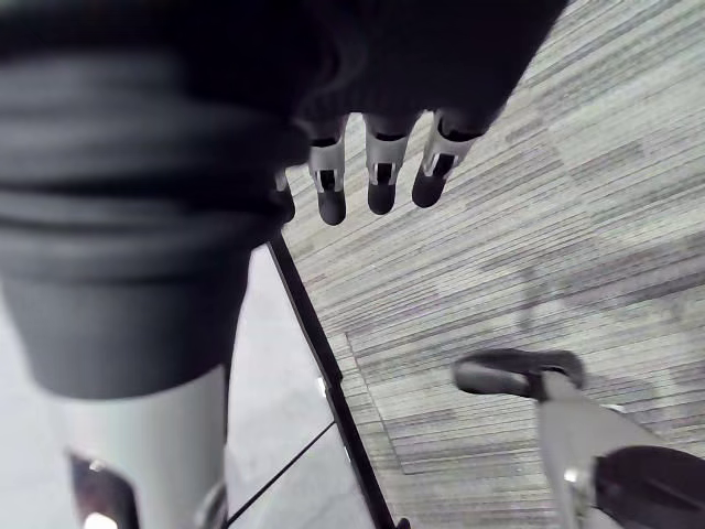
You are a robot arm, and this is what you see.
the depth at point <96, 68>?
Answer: 4.3 cm
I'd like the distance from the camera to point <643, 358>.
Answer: 50.0 cm
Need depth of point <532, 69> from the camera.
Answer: 54.4 cm
